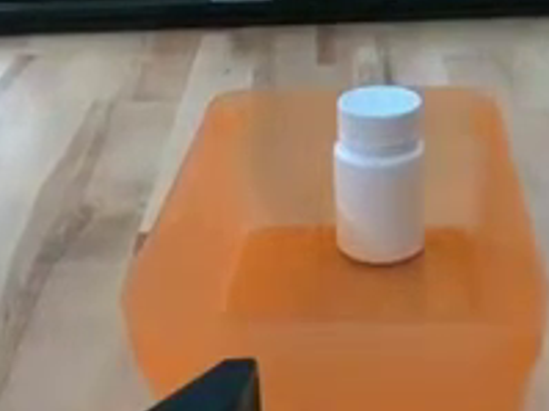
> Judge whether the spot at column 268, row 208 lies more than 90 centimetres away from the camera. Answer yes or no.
no
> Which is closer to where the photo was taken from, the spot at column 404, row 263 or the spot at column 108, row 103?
the spot at column 404, row 263
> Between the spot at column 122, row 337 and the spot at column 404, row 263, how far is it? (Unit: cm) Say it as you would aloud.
thirteen centimetres
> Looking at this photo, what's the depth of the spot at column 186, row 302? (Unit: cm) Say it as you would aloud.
thirty-four centimetres
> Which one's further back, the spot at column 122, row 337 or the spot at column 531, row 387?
the spot at column 122, row 337
